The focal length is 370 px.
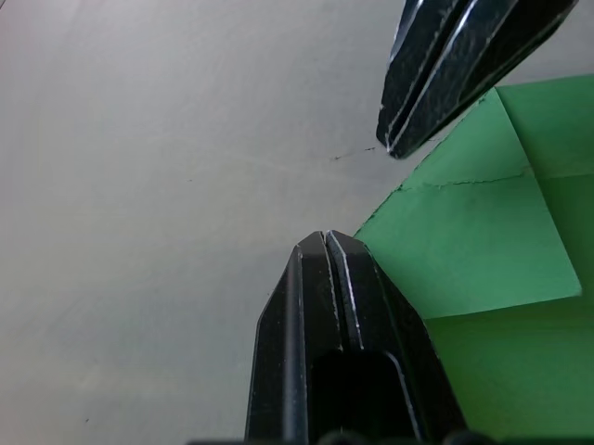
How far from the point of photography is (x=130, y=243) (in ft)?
0.39

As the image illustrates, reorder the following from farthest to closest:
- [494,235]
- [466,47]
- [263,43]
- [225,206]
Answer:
1. [263,43]
2. [225,206]
3. [494,235]
4. [466,47]

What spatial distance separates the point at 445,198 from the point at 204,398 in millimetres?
81

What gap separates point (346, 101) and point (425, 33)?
0.05 m

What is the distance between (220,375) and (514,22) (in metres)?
0.10

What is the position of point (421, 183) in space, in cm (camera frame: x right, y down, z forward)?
(3.4, -1.1, 10.1)

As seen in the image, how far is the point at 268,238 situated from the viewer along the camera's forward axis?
10.9 cm

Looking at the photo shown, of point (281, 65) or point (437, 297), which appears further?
point (281, 65)

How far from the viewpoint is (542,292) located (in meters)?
0.08

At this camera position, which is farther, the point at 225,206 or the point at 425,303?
the point at 225,206

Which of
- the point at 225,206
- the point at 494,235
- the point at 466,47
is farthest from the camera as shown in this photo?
the point at 225,206

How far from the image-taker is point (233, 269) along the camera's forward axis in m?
0.11

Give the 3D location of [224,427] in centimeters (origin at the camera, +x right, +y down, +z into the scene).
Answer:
(-1.8, 5.0, 8.8)

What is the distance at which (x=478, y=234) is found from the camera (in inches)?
3.54

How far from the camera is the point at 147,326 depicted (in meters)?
0.10

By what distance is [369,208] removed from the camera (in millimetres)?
101

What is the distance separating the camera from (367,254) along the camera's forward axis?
0.08 metres

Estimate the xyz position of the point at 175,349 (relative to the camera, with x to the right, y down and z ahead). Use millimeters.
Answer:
(-33, 35, 100)

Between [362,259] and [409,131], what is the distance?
0.03 metres

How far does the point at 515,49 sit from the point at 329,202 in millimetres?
59

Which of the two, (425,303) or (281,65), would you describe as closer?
(425,303)

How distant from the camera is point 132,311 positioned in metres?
0.11

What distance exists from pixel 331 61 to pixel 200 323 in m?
0.10
